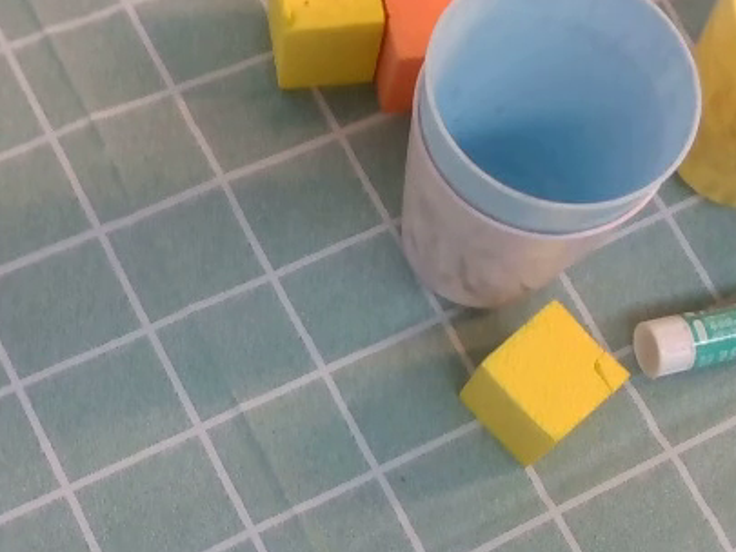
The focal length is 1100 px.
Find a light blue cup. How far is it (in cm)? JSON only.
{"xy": [562, 100], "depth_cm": 34.4}
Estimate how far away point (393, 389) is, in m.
0.379
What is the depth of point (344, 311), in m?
0.385
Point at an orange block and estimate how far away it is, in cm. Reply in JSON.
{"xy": [409, 15], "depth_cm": 37.3}
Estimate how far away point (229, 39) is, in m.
0.413
